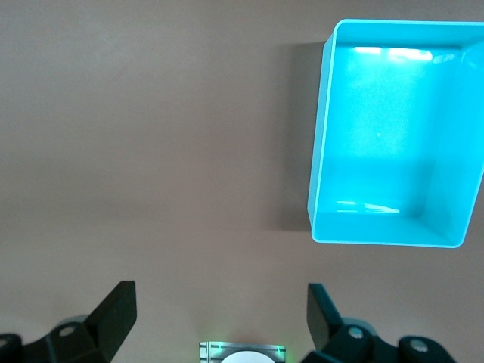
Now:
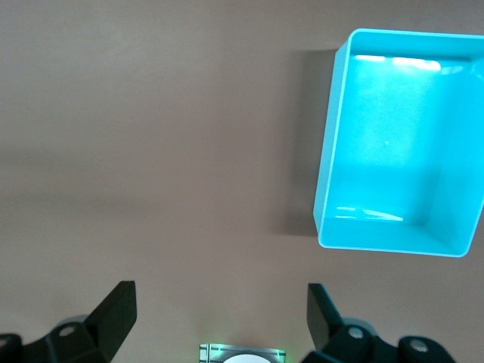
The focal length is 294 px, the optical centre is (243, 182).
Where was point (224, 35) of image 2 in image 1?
[211, 32]
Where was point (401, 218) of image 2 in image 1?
[398, 211]
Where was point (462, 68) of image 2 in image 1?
[453, 56]
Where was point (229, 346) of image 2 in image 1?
[229, 344]
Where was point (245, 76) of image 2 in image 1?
[233, 72]
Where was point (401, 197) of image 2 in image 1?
[395, 189]
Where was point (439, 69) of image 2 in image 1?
[430, 58]
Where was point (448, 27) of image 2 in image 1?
[437, 15]
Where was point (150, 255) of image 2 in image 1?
[146, 256]
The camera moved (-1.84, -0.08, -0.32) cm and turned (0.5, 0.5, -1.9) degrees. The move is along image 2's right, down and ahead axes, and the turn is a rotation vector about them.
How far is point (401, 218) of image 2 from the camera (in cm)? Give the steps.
In image 1: (398, 211)
Lens distortion: small
Without the rotation = (398, 211) rotated by (-0.5, -0.5, 1.9) degrees = (394, 219)
Parallax in x = 394 - 401 = -7 px, too small to triangulate
Depth by eye ≈ 55.4 cm
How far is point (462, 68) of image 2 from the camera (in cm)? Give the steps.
In image 1: (453, 56)
Lens distortion: small
Without the rotation = (453, 56) rotated by (-0.5, -0.5, 1.9) degrees = (452, 67)
Parallax in x = 452 - 462 = -10 px
Pixels from centre = 452 - 243 = 209 px
Depth = (focal length × move right - pixels from centre × move ahead) / parallax = (294 × (-1.84) - 209 × (-0.32)) / (-10) = (-540.96 - (-66.88)) / (-10) = -474.08 / (-10) = 47.4 cm
